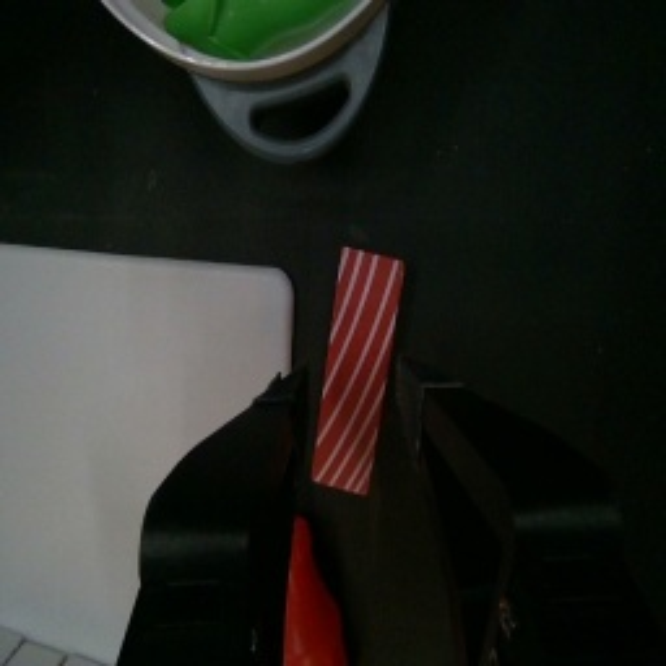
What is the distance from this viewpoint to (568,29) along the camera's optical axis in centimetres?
13.4

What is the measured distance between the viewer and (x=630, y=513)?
0.151 metres

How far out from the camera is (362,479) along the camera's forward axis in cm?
15.7

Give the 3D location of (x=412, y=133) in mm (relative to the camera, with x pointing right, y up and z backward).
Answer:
(27, 52, -144)

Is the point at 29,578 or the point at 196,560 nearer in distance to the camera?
the point at 196,560

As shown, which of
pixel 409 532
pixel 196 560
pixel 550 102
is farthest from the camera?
pixel 409 532

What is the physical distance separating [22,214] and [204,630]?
163 millimetres

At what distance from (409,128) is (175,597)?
0.127 meters

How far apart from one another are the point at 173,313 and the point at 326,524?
8.8 cm

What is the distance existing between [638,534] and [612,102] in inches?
4.62

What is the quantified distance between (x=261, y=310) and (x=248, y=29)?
7.1cm

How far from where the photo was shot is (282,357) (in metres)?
0.158

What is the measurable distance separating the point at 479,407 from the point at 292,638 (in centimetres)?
10.4

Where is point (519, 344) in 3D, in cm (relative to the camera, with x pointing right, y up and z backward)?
(6.7, -0.4, -14.8)

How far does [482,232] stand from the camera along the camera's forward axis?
0.476ft

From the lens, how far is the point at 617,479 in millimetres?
150

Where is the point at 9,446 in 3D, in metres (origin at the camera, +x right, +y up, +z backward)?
(-0.144, -0.038, -0.178)

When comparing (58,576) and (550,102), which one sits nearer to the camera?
(550,102)

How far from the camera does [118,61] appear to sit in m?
0.153

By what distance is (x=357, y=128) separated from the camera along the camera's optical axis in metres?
0.146

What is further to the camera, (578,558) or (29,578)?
(29,578)

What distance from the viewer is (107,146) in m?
0.158

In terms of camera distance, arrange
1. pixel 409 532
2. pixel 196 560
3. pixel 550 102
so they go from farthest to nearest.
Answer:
pixel 409 532 → pixel 550 102 → pixel 196 560
